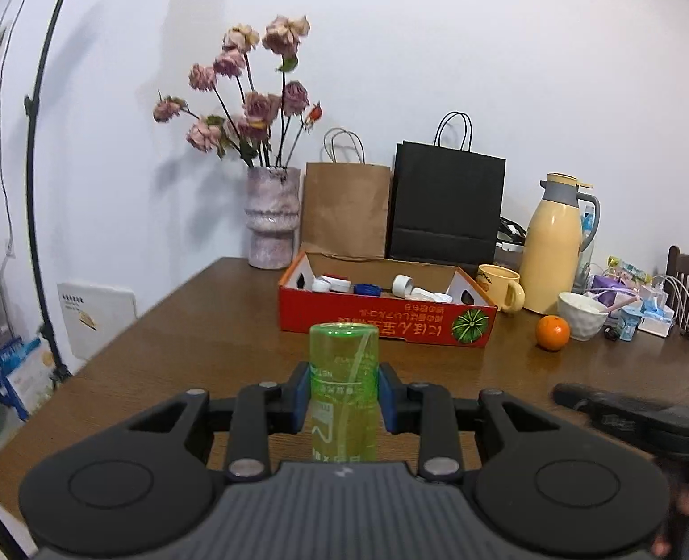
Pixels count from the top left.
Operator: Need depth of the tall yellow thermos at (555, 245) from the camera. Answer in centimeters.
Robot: 61 cm
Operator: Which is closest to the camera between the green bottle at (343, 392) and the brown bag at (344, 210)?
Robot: the green bottle
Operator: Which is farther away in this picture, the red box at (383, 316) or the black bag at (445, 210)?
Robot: the black bag
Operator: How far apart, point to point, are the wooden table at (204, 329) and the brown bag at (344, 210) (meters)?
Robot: 0.45 m
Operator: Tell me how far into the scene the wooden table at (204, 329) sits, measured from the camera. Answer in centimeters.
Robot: 47 cm
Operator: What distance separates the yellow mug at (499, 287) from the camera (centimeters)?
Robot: 64 cm
